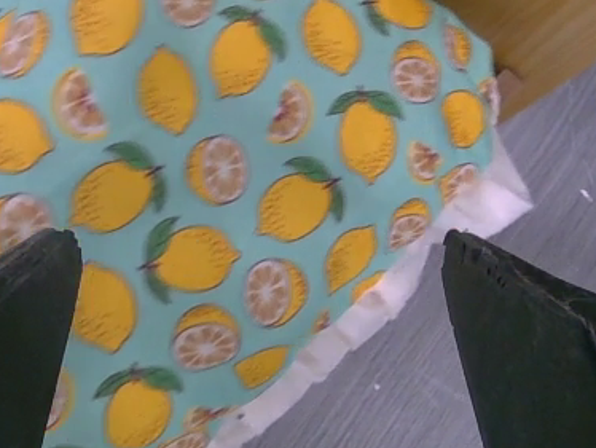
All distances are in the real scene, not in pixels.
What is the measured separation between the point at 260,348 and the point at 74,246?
8.0 centimetres

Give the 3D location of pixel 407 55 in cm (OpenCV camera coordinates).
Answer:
(3.7, -5.7, 20.8)

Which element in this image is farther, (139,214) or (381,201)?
(381,201)

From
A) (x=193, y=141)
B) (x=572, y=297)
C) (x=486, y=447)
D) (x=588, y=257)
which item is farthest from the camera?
(x=588, y=257)

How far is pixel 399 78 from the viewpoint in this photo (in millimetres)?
206

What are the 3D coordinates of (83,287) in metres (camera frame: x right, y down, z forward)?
(-0.059, 0.018, 0.173)

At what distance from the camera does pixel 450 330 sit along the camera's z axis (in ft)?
1.147

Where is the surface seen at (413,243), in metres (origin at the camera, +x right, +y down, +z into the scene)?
(0.040, 0.006, 0.222)

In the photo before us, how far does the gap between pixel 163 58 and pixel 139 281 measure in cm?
6.4

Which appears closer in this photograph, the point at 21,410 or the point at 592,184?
the point at 21,410

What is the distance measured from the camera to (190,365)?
0.634ft

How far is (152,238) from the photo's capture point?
179 mm

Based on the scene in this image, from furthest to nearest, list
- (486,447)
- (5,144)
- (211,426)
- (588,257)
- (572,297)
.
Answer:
(588,257), (211,426), (5,144), (486,447), (572,297)

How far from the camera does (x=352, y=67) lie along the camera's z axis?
0.200 m

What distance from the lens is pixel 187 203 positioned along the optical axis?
182 millimetres

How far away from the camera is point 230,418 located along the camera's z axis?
0.708 feet

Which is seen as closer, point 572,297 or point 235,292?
point 572,297

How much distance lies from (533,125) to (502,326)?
0.273 metres

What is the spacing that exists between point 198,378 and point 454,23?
151 millimetres

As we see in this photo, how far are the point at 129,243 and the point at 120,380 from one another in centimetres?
4.0

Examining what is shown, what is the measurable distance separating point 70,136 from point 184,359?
0.245ft

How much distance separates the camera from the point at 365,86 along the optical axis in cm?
20.2

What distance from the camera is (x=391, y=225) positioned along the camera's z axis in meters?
0.212
